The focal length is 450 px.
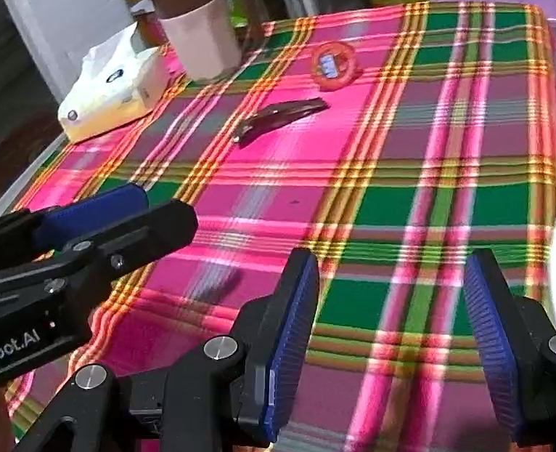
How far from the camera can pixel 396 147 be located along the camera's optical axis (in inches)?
12.69

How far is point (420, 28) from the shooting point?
1.411 ft

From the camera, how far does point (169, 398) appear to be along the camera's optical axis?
0.074m

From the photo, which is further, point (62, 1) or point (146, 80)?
point (62, 1)

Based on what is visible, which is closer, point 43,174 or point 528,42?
point 528,42

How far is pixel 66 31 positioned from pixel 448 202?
146.2 cm

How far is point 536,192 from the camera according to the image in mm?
244

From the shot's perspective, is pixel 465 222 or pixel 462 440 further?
pixel 465 222

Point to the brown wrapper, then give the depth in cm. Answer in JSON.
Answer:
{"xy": [279, 120], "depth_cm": 39.3}

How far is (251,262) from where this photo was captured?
302 millimetres

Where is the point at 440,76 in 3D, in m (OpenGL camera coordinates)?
(0.143, 0.132, -0.363)

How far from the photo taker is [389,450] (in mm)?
188

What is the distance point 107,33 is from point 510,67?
1.442m

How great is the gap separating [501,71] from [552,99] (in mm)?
58

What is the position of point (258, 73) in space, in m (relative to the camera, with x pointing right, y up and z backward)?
(-0.026, 0.171, -0.490)

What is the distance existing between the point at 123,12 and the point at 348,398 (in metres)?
1.574

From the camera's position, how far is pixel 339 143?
0.350 m

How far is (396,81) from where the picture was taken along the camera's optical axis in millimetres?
380
